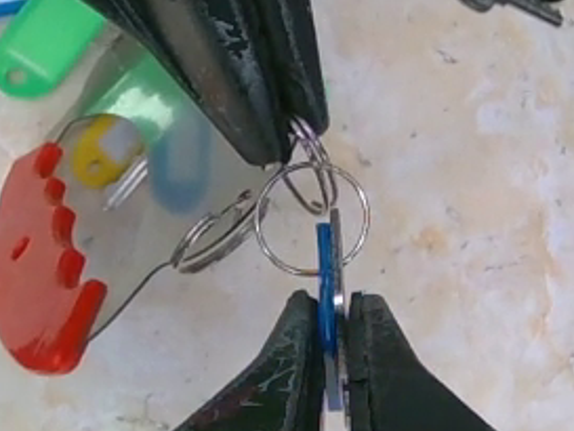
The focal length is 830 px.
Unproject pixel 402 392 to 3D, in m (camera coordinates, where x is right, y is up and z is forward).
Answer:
(0.013, -0.020, 0.095)

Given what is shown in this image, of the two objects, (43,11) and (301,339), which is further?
(43,11)

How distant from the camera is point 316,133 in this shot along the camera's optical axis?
13.8 cm

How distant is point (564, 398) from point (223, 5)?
0.276 metres

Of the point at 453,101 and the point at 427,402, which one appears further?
the point at 453,101

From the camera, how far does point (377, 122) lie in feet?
1.005

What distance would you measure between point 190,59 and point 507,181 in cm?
22.4

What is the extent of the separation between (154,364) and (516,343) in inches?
5.65

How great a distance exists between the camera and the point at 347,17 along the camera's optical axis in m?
0.302

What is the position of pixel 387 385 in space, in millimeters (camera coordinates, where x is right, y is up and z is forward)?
(12, -20, 97)

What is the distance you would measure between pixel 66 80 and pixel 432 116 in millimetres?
133

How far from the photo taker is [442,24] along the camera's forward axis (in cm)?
31.3

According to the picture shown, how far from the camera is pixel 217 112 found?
0.438 feet

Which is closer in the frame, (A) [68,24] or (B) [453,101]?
(A) [68,24]

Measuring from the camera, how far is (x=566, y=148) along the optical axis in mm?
332

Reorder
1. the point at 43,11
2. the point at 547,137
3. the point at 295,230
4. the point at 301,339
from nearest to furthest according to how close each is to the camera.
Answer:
1. the point at 301,339
2. the point at 43,11
3. the point at 295,230
4. the point at 547,137

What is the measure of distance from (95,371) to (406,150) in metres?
0.136

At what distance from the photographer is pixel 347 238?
0.997ft

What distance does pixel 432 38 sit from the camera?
31.2 centimetres

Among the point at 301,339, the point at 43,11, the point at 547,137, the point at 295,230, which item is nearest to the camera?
the point at 301,339

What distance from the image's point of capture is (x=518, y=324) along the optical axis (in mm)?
327

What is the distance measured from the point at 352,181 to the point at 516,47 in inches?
3.60

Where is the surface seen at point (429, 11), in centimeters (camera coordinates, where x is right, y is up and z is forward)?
(5.5, 7.9, 31.2)
